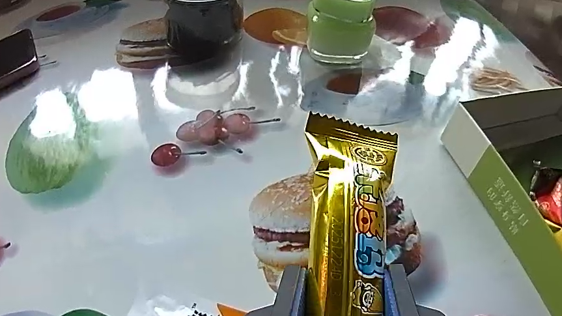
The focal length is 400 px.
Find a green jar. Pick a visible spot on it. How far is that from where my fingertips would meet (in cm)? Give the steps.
Where the fingertips would meet: at (339, 280), depth ≈ 13.1 cm
Green jar: at (340, 30), depth ≈ 28.9 cm
Ahead = object depth - fingertip depth = 28.9 - 13.1 = 15.8 cm
Right of the fingertips ≈ 0.1 cm
Down from the fingertips ≈ -14.4 cm
Distance = √(ahead² + right² + down²) = √(15.8² + 0.1² + (-14.4)²) = 21.4 cm
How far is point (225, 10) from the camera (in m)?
0.282
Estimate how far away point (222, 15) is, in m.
0.284
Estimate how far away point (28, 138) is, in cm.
21.3
